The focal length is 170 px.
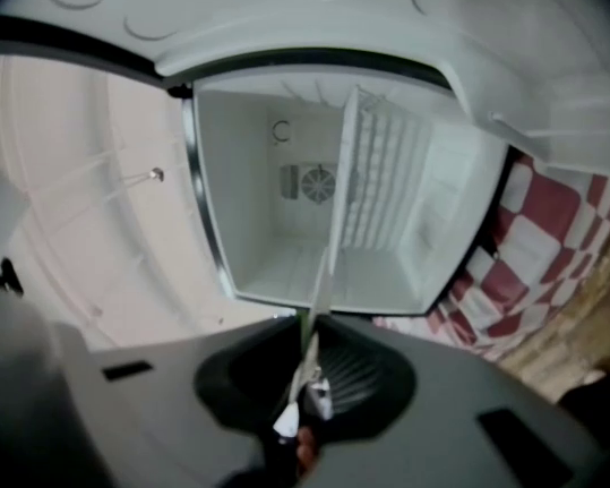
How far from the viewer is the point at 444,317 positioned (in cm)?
28.8

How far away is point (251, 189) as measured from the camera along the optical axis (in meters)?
0.336

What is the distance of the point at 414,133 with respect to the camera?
28.8cm

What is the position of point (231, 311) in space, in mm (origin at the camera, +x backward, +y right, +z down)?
(-3651, -1695, 1583)

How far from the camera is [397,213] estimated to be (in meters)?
0.403

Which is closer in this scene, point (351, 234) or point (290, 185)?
point (290, 185)

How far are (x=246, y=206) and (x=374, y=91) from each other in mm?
289

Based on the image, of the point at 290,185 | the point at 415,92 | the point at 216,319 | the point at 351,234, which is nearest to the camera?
the point at 415,92

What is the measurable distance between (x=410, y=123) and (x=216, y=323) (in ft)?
14.830

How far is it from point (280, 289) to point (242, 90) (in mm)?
349

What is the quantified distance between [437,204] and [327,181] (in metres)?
0.241

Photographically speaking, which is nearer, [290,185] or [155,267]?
[290,185]

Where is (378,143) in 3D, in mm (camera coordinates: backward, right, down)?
(-320, 162, -219)

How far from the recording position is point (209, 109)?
0.167 meters

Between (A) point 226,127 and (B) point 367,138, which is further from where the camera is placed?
(B) point 367,138

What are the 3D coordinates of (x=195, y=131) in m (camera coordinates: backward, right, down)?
(-0.169, -0.140, -0.140)

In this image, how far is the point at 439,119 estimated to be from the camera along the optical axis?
8.53 inches

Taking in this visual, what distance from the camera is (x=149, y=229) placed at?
201.0 cm

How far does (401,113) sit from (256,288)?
0.479 meters

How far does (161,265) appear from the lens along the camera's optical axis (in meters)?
2.313

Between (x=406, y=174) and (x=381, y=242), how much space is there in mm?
195

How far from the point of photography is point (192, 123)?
163mm

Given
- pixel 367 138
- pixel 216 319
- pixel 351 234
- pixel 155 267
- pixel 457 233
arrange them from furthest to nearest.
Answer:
pixel 216 319 → pixel 155 267 → pixel 351 234 → pixel 367 138 → pixel 457 233
